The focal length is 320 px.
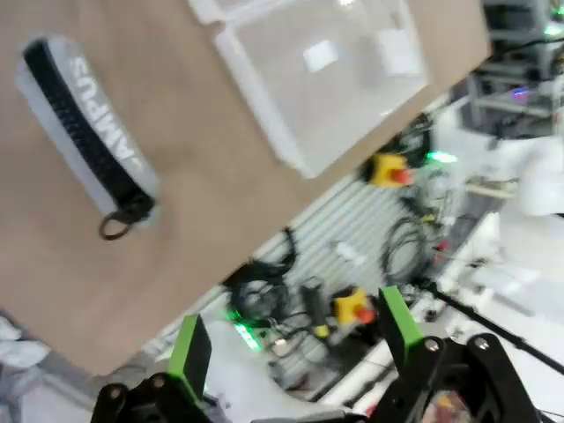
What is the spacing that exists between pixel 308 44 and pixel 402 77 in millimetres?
185

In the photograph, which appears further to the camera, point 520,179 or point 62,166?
point 520,179

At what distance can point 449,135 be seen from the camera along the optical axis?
2.537 feet

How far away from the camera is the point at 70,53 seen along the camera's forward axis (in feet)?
0.78

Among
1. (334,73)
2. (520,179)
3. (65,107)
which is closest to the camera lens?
(65,107)

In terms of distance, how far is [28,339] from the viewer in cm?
105.6

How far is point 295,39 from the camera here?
39.9 cm

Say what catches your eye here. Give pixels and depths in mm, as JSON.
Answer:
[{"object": "pouch", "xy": [89, 145], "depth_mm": 234}, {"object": "basket", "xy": [260, 100], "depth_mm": 333}]

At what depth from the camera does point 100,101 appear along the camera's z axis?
282 mm

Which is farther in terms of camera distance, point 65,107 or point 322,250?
point 322,250

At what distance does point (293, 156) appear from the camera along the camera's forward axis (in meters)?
0.39

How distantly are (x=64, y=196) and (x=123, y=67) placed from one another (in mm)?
163

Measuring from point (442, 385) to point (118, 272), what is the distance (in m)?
0.39

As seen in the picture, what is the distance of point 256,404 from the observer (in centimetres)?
45.3

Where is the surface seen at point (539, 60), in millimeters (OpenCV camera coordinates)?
(2008, -1225, 1697)

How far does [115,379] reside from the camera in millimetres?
1369

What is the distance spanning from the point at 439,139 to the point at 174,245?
2.417ft

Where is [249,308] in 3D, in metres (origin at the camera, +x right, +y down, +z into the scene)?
(-0.072, 0.194, 0.653)
